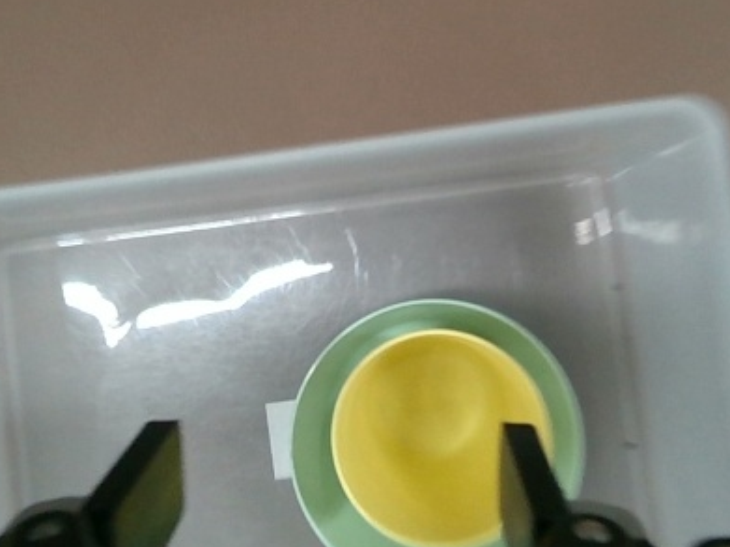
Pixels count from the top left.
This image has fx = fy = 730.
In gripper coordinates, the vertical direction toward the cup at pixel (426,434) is down.
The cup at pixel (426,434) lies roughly 17.7 cm from the fingertips.
